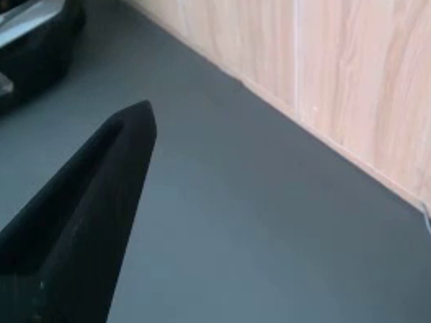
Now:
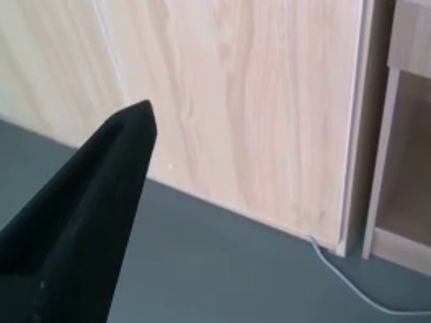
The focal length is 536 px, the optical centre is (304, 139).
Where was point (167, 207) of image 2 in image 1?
[300, 150]
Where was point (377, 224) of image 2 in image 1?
out of view
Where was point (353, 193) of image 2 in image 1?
out of view
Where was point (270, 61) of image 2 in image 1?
out of view
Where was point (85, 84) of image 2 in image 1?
[264, 17]
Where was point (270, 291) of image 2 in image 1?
[374, 244]
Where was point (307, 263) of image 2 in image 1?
[414, 233]
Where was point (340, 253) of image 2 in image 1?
out of view
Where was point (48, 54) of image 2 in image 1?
out of view
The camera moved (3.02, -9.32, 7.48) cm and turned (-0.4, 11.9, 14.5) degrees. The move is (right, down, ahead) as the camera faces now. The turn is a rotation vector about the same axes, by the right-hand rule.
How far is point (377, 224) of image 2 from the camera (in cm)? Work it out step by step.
Match in image 1: out of view, so can't triangulate
Depth ~ 94.7 cm
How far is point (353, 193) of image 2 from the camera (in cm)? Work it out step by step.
Match in image 1: out of view, so can't triangulate
Depth ~ 86.2 cm
